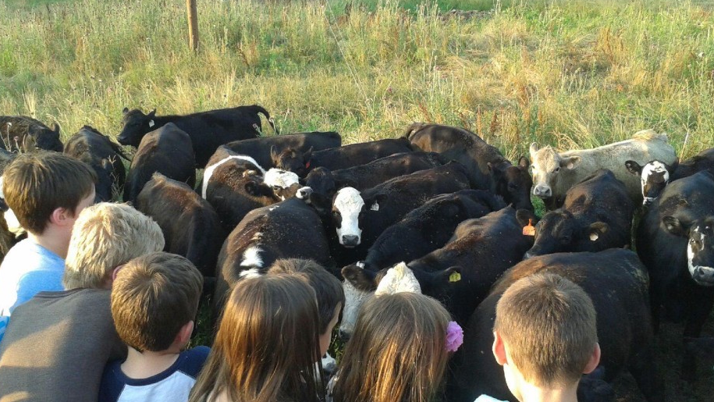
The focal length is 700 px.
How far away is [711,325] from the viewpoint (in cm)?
581

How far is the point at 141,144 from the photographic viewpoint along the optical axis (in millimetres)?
8218

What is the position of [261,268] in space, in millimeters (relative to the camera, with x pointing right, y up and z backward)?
(-697, -497, -5117)

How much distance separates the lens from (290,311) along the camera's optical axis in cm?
272

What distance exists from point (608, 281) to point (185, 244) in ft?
11.4

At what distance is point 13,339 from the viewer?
298 cm

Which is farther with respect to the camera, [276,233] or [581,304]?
[276,233]

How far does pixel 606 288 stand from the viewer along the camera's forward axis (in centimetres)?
462

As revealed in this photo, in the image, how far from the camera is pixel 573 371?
2591 mm

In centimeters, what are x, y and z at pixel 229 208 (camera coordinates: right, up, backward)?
(-126, -8, -691)

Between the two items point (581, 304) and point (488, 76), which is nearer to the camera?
point (581, 304)

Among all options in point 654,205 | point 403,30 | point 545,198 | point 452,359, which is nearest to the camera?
point 452,359

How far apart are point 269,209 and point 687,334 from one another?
11.7 feet

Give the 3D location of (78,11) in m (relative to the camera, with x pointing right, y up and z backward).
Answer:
(-5.68, 3.87, -14.24)

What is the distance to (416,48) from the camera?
1308 centimetres

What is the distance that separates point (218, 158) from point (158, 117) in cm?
194

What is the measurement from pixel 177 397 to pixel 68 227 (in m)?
1.38

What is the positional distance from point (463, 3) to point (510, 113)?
11.1 metres

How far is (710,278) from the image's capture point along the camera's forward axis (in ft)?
16.8

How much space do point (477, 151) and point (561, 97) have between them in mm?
2116

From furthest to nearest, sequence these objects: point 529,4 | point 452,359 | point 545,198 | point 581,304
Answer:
1. point 529,4
2. point 545,198
3. point 452,359
4. point 581,304

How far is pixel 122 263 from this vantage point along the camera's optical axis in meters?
3.39
